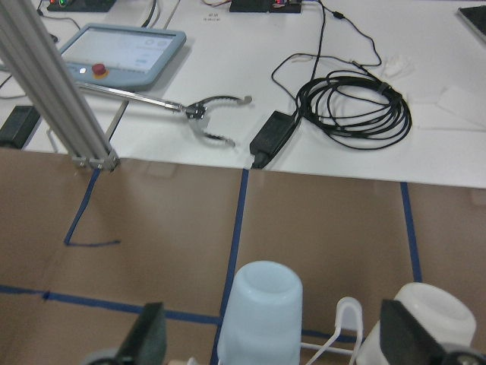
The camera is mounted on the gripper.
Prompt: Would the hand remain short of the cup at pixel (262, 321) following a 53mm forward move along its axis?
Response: yes

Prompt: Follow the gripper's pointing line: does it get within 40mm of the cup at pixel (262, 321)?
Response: no

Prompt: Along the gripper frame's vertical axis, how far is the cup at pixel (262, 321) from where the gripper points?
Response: 64mm down

